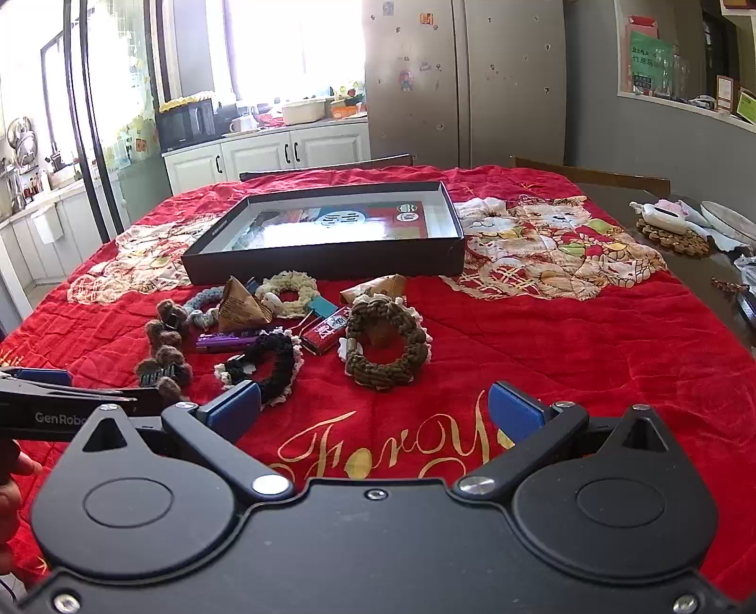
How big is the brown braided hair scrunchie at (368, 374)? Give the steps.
True span ~ 6.9 cm
Opposite edges: (386, 389), (388, 297)
Span in the image = sqrt((388 - 386)**2 + (389 - 297)**2) = 92 px
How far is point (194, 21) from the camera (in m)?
1.640
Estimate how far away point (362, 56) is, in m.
1.279
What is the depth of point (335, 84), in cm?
191.9
